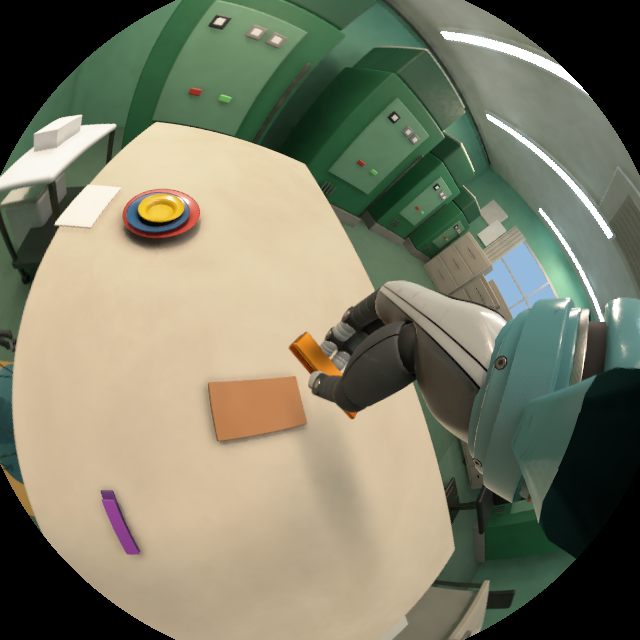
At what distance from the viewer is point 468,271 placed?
357.3 cm

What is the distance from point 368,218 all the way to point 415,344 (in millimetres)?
3707

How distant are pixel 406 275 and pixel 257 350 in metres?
3.417

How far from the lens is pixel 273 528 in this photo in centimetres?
18.7

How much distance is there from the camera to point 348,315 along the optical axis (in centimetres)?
16.6

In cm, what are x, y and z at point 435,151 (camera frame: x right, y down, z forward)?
(180.1, -262.7, 220.2)

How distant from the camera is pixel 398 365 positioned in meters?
0.080

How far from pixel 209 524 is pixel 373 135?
8.754ft

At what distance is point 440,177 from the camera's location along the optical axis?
237.4 cm

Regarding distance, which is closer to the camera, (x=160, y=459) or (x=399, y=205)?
(x=160, y=459)

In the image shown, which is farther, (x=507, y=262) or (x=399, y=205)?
(x=507, y=262)

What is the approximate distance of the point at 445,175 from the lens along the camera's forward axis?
236.3cm

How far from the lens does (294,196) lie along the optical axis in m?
0.661

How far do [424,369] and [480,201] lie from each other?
6505 mm

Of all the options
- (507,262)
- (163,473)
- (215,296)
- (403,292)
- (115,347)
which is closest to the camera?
(403,292)

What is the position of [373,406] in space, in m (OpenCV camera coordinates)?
(0.113, 0.182, 0.411)

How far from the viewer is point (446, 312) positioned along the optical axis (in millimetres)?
66

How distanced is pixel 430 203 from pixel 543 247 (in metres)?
3.333

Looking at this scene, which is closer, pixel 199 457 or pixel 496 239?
pixel 199 457

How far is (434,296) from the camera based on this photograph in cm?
8.4

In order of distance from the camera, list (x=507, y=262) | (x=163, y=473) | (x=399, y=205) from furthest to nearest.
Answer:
(x=507, y=262) → (x=399, y=205) → (x=163, y=473)

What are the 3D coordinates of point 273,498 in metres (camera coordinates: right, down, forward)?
(-0.065, 0.249, 0.216)

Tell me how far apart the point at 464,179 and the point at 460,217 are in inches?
37.64
